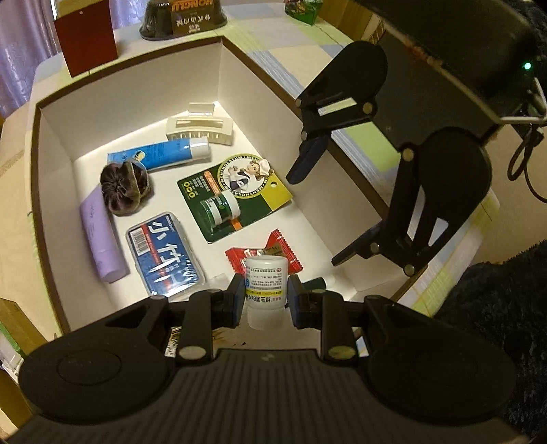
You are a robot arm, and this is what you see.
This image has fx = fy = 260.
Depth estimate for pixel (x=396, y=232), please. 13.8 cm
Depth estimate for pixel (x=89, y=44), please. 30.1 cm
Depth estimate for pixel (x=166, y=22), please. 38.6 cm
Depth estimate for pixel (x=318, y=269), please. 27.7 cm
Depth estimate for pixel (x=75, y=93), please. 19.8 cm
Depth estimate for pixel (x=344, y=282), please. 27.5 cm
Estimate how far from the lens pixel (x=230, y=140) is. 31.6 cm
